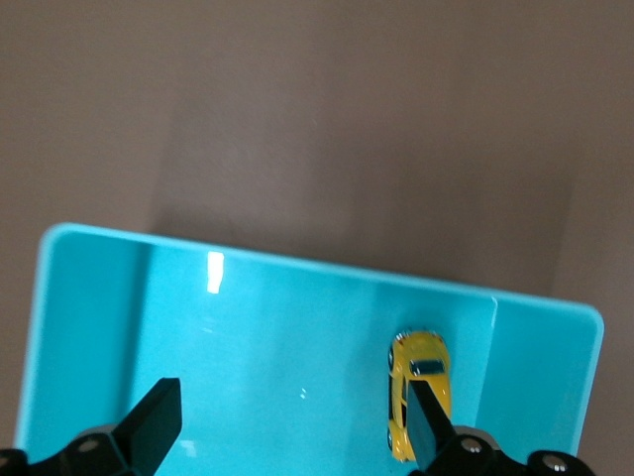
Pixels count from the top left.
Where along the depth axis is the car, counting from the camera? 27.7 centimetres
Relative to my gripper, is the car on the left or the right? right
